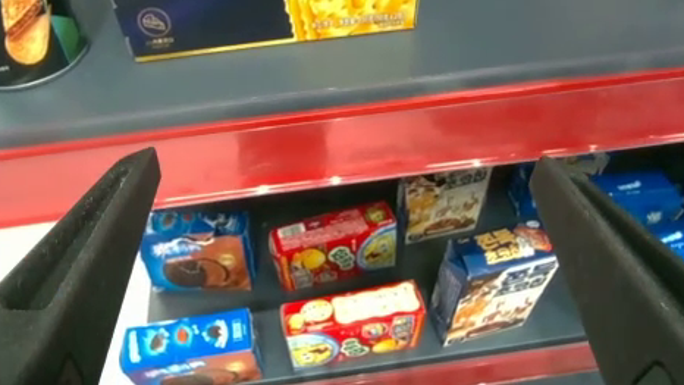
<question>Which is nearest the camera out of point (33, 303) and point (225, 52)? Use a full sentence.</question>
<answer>Measured from the camera, the closer of point (33, 303) and point (225, 52) is point (33, 303).</answer>
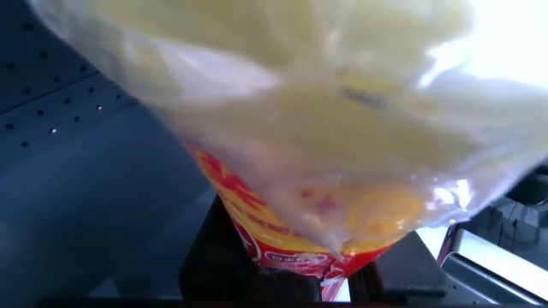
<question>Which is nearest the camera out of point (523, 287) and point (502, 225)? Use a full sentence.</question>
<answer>Measured from the camera, the closer of point (523, 287) and point (502, 225) is point (523, 287).</answer>
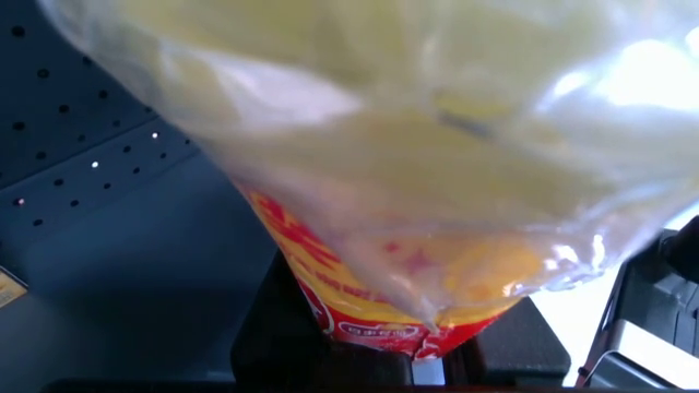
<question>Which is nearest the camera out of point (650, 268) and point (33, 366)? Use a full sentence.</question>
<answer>Measured from the camera, the closer of point (650, 268) and point (33, 366) is point (33, 366).</answer>
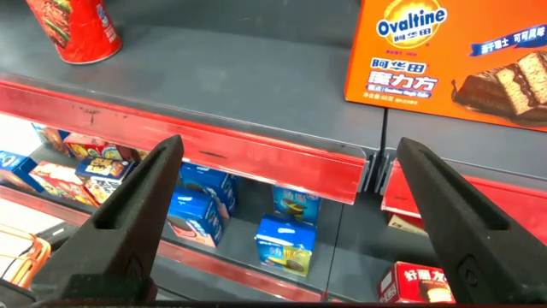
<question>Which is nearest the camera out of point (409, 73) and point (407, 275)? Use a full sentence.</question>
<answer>Measured from the camera, the closer of point (409, 73) and point (407, 275) is point (409, 73).</answer>
